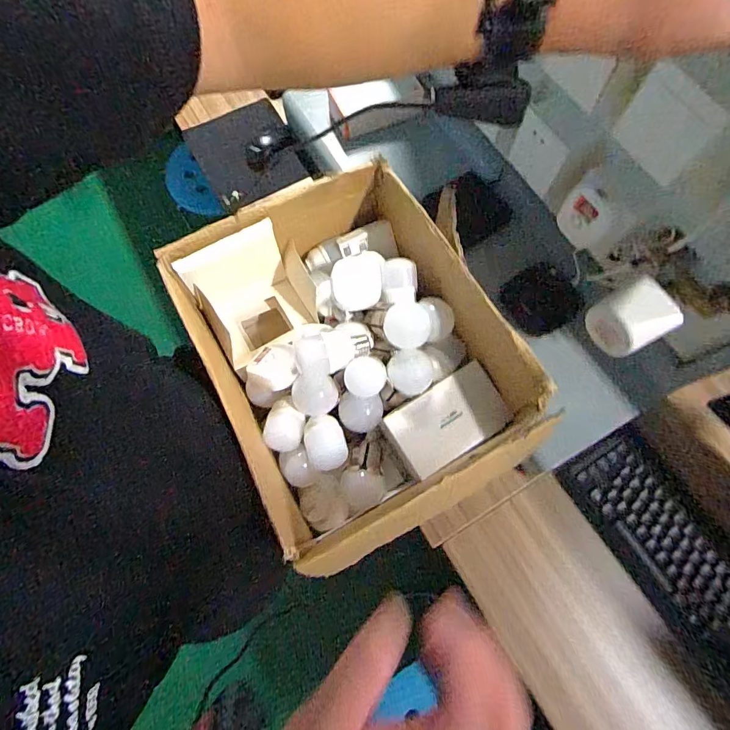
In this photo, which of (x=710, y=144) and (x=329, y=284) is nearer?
(x=710, y=144)

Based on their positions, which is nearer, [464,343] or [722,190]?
[722,190]

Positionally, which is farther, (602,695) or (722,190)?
(602,695)

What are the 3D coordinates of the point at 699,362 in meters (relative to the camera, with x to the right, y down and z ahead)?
(0.460, -0.003, 0.576)

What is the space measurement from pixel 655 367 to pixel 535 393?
0.28m

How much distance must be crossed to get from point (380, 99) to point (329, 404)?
58.4 centimetres

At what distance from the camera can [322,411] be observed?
1.756 ft

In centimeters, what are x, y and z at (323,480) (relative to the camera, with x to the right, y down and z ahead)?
(-5.5, 15.2, 55.0)

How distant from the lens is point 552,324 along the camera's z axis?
0.64 meters

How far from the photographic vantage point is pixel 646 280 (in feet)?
1.52

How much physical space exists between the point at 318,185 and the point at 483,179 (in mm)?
329

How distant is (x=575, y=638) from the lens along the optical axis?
0.56 m

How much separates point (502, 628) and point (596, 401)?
1.102 feet

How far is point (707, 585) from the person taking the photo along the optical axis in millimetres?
578

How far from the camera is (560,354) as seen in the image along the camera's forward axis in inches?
24.72

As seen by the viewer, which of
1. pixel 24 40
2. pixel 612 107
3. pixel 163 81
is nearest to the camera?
pixel 24 40

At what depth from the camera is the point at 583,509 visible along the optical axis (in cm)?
59.8

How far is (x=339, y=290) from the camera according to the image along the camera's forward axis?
565mm

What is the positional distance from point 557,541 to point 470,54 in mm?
603

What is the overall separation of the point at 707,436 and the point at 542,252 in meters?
0.37

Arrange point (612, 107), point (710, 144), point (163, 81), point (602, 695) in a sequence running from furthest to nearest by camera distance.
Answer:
point (602, 695) → point (612, 107) → point (710, 144) → point (163, 81)

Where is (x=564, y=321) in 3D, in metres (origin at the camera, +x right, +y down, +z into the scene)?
(0.304, -0.065, 0.638)

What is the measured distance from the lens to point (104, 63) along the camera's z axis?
0.22 metres
